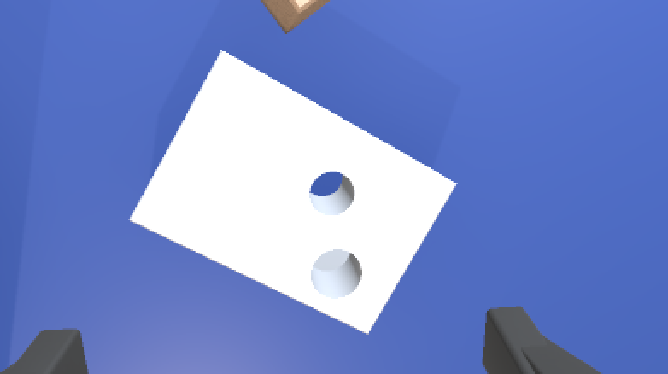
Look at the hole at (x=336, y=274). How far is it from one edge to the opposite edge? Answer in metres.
0.016

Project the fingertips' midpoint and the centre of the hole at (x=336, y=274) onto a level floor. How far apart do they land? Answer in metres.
0.022

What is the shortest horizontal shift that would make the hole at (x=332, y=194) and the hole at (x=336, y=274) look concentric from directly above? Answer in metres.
0.025

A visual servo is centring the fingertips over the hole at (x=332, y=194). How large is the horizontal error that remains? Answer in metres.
0.020

